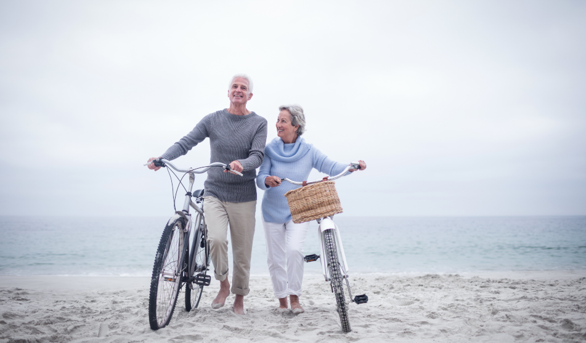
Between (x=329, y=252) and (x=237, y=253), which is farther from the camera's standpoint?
(x=237, y=253)

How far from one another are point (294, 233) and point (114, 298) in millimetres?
2794

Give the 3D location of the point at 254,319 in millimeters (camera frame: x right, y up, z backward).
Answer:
(-382, -1457, -3314)

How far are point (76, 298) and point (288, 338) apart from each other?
324 cm

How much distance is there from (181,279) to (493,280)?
5575 millimetres

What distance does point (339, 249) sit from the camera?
3.01 m

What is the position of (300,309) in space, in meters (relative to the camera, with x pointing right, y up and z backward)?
(0.08, -1.44, -3.53)

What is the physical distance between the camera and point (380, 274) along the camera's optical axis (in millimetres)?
9184

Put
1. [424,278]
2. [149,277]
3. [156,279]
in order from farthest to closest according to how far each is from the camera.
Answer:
[149,277] → [424,278] → [156,279]

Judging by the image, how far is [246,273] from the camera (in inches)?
139

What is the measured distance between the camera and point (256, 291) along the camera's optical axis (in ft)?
17.3

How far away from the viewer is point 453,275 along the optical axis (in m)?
6.97

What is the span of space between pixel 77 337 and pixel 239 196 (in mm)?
1791

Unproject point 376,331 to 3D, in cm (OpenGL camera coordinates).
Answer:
(72, -139, -293)

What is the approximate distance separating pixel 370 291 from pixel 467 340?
256 centimetres

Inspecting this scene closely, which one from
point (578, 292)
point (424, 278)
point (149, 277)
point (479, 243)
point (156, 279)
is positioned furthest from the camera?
point (479, 243)

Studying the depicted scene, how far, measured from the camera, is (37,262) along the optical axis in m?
12.5

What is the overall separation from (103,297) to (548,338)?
494cm

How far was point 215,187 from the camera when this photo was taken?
3.45m

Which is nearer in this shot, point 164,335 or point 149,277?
point 164,335

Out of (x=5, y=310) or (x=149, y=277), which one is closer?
(x=5, y=310)

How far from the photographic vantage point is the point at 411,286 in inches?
220

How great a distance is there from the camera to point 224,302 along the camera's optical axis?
12.2 feet
